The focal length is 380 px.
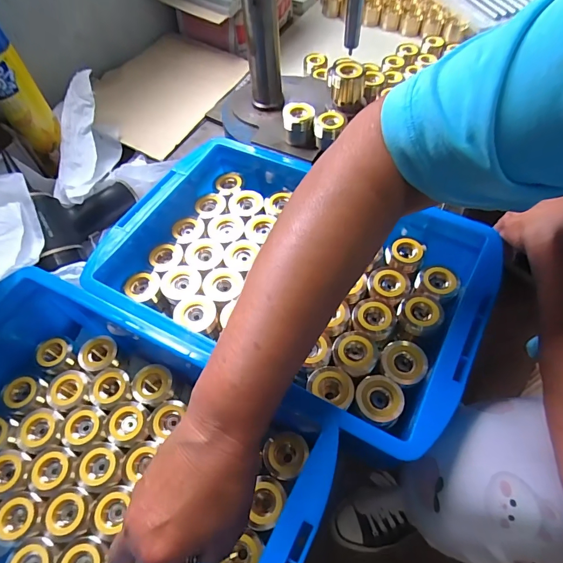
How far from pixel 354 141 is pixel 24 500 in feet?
1.30

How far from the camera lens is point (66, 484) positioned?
0.33m

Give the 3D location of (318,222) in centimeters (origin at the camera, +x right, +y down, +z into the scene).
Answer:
(2.5, -3.9, 25.7)

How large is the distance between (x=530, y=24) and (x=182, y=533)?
340 millimetres

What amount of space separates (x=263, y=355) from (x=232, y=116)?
1.383 ft

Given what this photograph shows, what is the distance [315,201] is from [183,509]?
213 mm

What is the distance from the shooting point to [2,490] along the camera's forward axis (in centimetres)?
32.2

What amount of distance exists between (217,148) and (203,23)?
0.36m

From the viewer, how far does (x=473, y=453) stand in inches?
10.90

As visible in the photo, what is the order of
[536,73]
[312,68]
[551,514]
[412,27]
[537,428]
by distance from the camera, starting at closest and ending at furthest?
[536,73] < [551,514] < [537,428] < [312,68] < [412,27]

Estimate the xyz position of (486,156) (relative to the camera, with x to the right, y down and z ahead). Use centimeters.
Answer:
(11.8, -7.1, 22.4)

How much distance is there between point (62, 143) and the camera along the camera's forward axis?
0.53 metres

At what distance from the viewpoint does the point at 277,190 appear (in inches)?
18.59

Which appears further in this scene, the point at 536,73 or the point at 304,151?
the point at 304,151

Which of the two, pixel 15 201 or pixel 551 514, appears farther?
pixel 15 201

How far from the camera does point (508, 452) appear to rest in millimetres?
269

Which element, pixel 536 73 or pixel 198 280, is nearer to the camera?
pixel 536 73

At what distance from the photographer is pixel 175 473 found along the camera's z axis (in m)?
0.23

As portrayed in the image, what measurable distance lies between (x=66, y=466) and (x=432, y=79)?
16.73 inches

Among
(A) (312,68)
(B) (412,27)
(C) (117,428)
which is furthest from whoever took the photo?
(B) (412,27)

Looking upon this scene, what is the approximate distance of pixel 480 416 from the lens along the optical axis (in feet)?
0.99

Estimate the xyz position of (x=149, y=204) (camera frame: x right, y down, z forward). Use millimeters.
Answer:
(-141, -81, 415)

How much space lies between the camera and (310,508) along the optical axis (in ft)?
0.79
